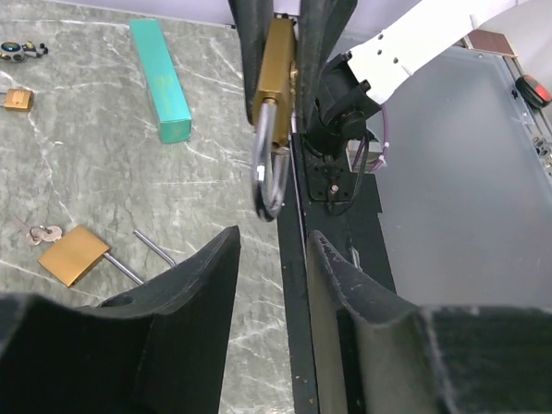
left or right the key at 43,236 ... left
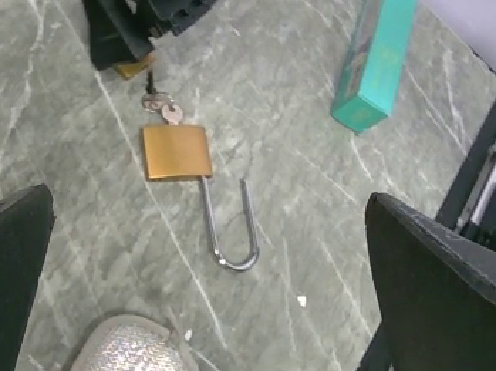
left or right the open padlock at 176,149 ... left
